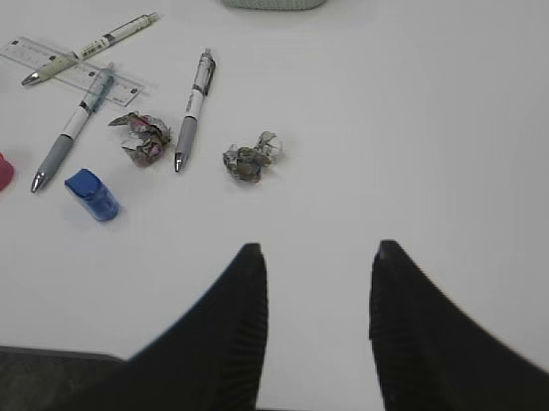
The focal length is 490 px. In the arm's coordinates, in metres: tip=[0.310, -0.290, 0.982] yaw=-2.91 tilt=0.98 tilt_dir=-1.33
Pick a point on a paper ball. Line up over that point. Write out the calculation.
Paper ball: at (251, 158)
Going straight down, the gripper lands at: (314, 379)
Offset right in the picture ≈ -0.048 m
Offset up in the picture ≈ 0.160 m
Picture right, in the arm's axes = (cos(yaw), sin(yaw)) = (cos(-2.91), sin(-2.91)) = (-0.973, -0.230)
Picture up, in the arm's axes = (-sin(yaw), cos(yaw)) = (0.230, -0.973)
Move = offset right * picture right + offset up * picture up = -0.048 * (-0.973, -0.230) + 0.160 * (0.230, -0.973) = (0.084, -0.145) m
Goal = tip + move = (0.310, -0.290) + (0.084, -0.145) = (0.394, -0.435) m
Distance to move = sqrt(0.084^2 + (-0.145)^2) = 0.168 m
Lined up to begin with (within 0.02 m)? 0.168 >= 0.02, so no
